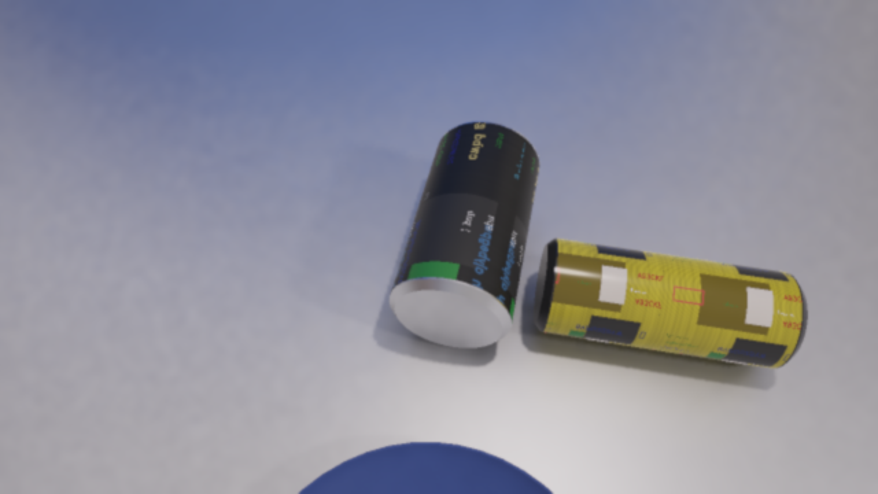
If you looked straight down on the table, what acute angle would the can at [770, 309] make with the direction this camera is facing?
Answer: 83°
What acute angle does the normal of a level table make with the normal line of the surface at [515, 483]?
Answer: 37°
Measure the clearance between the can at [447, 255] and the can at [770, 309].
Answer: 1.1 centimeters
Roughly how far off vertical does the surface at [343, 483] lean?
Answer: 55°
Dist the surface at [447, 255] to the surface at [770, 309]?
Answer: 16.6 centimeters
